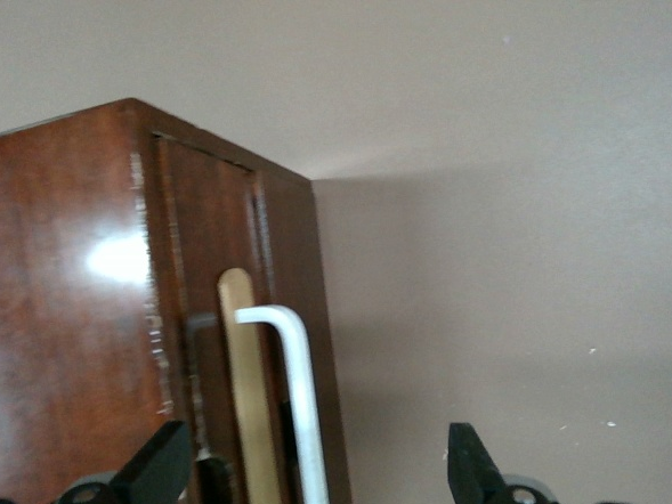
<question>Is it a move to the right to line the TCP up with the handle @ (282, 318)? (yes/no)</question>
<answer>No</answer>
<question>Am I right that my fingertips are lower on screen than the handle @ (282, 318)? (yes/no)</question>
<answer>Yes</answer>
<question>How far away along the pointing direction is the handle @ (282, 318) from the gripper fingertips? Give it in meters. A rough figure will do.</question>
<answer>0.05 m</answer>
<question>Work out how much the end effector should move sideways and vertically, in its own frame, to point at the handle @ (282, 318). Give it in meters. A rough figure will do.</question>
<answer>Left by 0.02 m and up by 0.04 m</answer>
